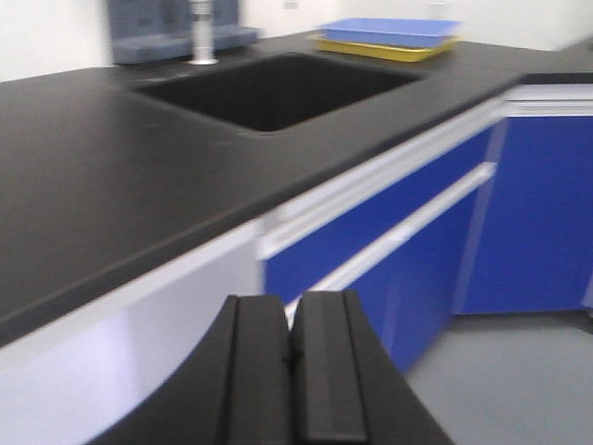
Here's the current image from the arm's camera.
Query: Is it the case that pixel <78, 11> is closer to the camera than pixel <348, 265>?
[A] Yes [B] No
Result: B
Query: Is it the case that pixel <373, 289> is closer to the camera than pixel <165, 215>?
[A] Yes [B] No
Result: B
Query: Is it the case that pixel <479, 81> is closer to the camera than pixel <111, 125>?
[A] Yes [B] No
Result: B
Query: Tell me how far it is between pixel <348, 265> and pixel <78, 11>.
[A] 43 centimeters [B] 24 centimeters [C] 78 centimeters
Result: C
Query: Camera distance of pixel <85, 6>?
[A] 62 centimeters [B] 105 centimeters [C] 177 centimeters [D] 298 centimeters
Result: B
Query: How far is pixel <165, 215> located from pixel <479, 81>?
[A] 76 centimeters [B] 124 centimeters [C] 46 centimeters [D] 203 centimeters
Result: A
